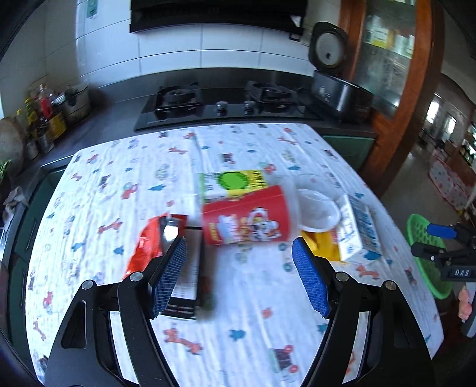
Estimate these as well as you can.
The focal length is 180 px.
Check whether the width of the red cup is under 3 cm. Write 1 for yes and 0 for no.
0

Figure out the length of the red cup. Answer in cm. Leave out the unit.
10.3

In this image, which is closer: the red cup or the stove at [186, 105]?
red cup

